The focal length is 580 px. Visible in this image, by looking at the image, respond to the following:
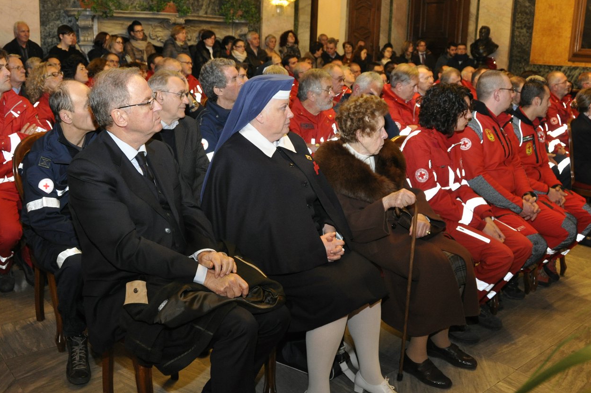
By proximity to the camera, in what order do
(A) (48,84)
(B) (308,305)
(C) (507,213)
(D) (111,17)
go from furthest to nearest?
(D) (111,17), (A) (48,84), (C) (507,213), (B) (308,305)

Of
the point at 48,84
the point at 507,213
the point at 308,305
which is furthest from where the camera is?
the point at 48,84

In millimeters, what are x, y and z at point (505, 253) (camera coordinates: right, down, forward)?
(1242, 334, 3417)

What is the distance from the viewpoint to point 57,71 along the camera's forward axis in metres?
5.25

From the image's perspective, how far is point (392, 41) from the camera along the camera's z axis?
15.0 m

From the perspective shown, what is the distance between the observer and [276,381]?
3034mm

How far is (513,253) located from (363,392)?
1324 millimetres

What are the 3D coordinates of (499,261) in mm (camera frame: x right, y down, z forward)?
(1203, 380, 3402)

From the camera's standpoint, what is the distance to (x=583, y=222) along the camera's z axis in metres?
4.37

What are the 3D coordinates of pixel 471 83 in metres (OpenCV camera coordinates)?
(2.28, -1.46, 7.47)

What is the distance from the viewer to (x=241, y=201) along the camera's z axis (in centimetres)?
265

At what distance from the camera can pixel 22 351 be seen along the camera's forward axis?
3211 mm

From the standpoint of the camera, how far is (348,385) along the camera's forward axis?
3.02m

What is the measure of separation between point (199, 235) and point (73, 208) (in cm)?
54

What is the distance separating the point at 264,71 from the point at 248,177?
2.97 metres

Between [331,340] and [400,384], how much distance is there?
630mm

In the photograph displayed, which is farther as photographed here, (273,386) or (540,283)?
(540,283)

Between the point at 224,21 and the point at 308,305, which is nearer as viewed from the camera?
the point at 308,305

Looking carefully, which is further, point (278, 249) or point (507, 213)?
point (507, 213)

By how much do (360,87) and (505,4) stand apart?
33.9 feet

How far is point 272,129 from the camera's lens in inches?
107

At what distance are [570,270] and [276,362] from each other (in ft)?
9.35

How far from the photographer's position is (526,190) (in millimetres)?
4150
